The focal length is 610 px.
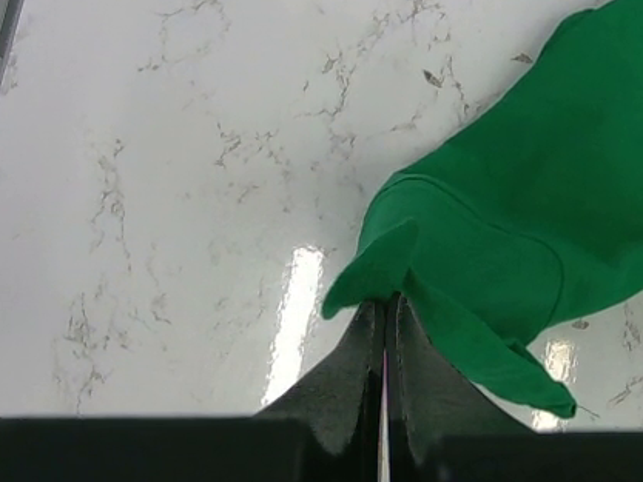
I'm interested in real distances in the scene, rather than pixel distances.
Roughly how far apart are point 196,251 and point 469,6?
25.0 centimetres

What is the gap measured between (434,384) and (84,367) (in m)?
0.38

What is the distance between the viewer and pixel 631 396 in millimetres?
376

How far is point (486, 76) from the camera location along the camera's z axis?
40.1 centimetres

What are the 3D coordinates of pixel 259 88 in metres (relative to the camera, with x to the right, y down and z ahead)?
(-0.041, -0.104, 0.417)

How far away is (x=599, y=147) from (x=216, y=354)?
28.2 cm

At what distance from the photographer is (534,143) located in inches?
14.77

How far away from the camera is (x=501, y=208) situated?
1.228 feet

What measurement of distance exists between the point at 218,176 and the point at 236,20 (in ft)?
0.36

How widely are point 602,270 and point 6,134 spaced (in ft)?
1.31

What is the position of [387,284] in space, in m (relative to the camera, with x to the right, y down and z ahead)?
(0.017, 0.011, 0.150)

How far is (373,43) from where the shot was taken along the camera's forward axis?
41.1 centimetres

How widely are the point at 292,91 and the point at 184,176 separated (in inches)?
3.64

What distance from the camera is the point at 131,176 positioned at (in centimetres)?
42.2

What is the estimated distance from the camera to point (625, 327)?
0.38 m

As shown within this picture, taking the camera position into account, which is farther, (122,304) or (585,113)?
(122,304)

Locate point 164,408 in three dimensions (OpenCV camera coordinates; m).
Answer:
(-0.102, 0.110, 0.410)

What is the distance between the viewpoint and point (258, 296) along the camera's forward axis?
0.41 m

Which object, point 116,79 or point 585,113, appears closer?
point 585,113

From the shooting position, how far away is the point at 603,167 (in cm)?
36.3

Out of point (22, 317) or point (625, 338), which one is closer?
point (625, 338)
